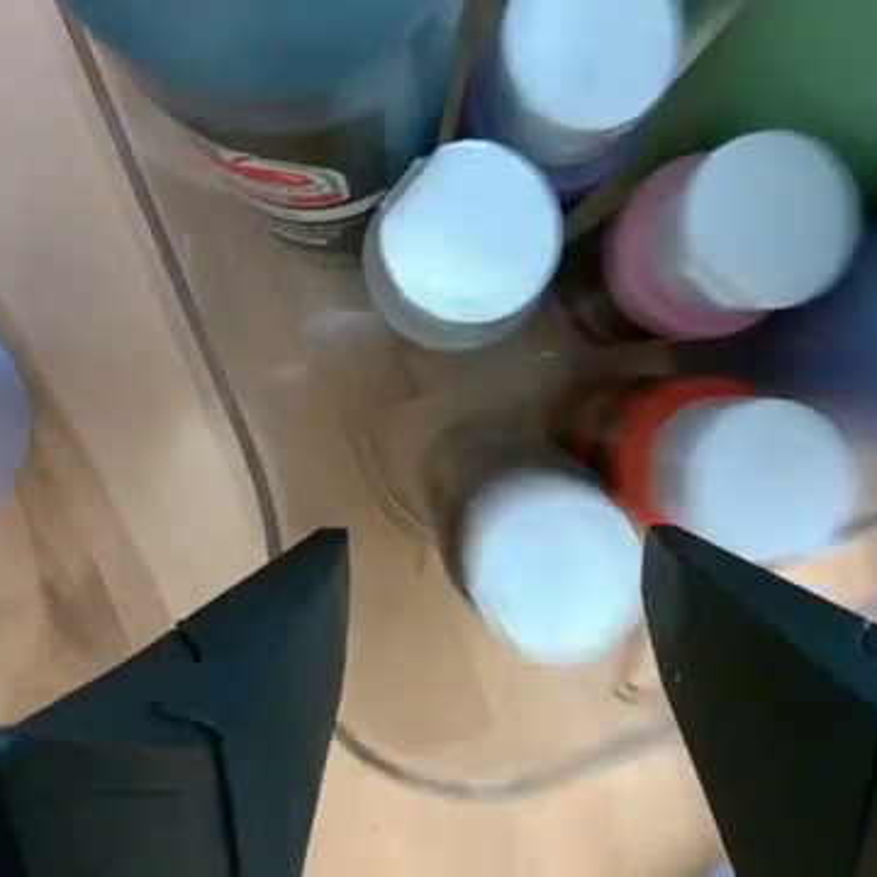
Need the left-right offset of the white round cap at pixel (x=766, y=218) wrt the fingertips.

Lining my fingers up with the white round cap at pixel (x=766, y=218) takes a sideways move of 40 mm to the right.

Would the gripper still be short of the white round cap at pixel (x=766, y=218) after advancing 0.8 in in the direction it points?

Yes.

